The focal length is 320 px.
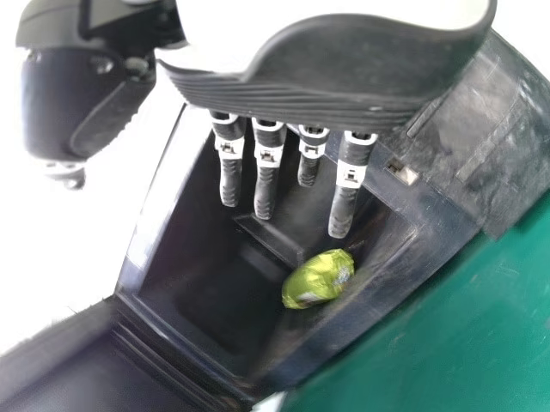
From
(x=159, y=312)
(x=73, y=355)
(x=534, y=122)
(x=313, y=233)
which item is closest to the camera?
(x=534, y=122)

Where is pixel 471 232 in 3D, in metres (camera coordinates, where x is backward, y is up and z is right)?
(-0.225, -0.024, 0.132)

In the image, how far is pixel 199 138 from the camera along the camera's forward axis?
27.4 cm

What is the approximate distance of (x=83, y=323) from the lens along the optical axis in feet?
1.00

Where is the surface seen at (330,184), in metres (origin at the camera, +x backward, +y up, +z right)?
(-0.564, 0.031, 0.055)

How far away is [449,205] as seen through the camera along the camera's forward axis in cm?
22.4

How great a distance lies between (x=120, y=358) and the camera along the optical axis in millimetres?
313

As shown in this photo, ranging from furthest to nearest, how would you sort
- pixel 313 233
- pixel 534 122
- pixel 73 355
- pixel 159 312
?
pixel 313 233 → pixel 159 312 → pixel 73 355 → pixel 534 122

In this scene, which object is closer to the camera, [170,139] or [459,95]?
[459,95]

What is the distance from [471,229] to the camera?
0.23m

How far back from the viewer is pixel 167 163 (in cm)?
29.3

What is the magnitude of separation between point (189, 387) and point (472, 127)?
39.1cm

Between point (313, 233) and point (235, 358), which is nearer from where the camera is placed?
point (235, 358)

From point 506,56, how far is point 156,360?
0.45 meters

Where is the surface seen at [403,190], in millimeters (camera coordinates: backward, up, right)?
(-230, 8, 77)

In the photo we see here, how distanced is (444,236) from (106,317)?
381 mm

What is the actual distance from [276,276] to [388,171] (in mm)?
399

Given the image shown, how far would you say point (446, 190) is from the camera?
194 millimetres

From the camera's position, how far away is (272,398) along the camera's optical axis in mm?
364

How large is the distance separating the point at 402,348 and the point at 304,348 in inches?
4.54

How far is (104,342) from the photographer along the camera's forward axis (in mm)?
313

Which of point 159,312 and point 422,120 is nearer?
point 422,120

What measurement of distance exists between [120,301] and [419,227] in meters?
0.37
